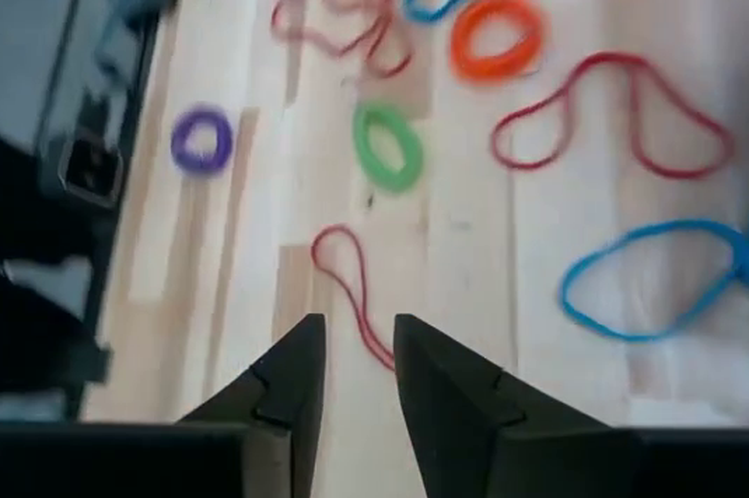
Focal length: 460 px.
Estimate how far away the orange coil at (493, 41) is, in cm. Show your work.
True span ≈ 4.9 cm
Opposite edges: (451, 41), (543, 41)
Span in the image = 543 − 451 = 92 px
Depth = focal length × true span ÷ span in the image = 460 × 4.9 ÷ 92 = 24.5 cm
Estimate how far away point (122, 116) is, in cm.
36.9
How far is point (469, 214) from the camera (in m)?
0.239
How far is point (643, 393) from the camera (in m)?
0.190
